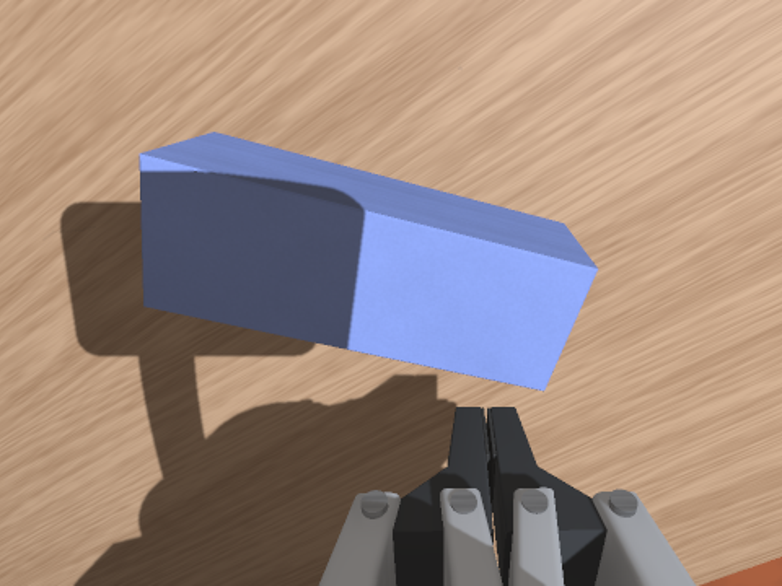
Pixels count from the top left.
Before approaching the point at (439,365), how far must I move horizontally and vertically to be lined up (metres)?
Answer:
left: 0.010 and up: 0.016
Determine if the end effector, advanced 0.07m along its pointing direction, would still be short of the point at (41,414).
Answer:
No.
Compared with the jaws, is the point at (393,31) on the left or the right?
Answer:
left
